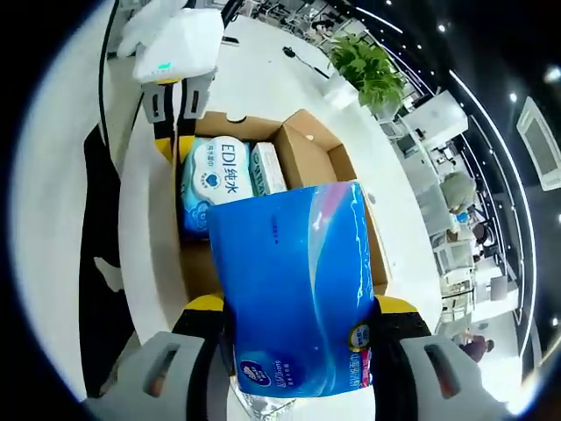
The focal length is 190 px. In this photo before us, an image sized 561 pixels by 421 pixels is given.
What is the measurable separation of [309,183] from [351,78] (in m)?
0.570

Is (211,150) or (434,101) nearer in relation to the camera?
(211,150)

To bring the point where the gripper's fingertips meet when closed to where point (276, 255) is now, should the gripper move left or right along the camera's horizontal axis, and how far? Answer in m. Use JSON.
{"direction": "left", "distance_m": 0.020}

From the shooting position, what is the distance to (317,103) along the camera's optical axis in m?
0.588

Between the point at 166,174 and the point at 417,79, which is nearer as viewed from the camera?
the point at 166,174

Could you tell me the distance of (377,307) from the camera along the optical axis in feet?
0.281

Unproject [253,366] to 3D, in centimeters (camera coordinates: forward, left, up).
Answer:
(7.6, 2.3, -8.5)

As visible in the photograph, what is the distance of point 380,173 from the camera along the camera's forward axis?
2.225 ft

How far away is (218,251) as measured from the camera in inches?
3.45

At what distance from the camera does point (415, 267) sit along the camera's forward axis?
606 millimetres

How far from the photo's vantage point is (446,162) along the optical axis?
12.644 ft

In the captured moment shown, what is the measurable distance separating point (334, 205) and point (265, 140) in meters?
0.236

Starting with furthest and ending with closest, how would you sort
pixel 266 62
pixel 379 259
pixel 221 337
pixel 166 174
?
pixel 266 62 > pixel 379 259 > pixel 166 174 > pixel 221 337

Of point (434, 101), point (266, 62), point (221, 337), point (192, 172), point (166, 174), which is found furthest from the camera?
point (434, 101)

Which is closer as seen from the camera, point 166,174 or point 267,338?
point 267,338

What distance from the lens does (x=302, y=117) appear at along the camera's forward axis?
0.266 meters

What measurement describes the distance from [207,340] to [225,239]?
0.165 feet

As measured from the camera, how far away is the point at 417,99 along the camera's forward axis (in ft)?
12.186

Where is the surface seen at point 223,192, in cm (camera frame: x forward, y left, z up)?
(20.0, 8.3, 2.6)

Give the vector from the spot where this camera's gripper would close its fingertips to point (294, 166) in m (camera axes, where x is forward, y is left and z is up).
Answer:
(0.119, 0.012, 0.122)

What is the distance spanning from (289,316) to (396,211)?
0.689 m

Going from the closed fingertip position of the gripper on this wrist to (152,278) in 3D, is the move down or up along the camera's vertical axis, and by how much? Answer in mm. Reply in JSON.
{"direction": "down", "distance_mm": 23}

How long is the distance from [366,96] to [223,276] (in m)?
0.741

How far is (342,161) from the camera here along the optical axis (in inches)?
14.38

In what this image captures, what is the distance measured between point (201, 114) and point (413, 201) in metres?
1.024

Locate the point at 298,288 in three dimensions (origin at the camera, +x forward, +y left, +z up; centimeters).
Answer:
(8.2, -0.2, -3.4)

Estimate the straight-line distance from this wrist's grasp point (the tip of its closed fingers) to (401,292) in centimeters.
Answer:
51.8
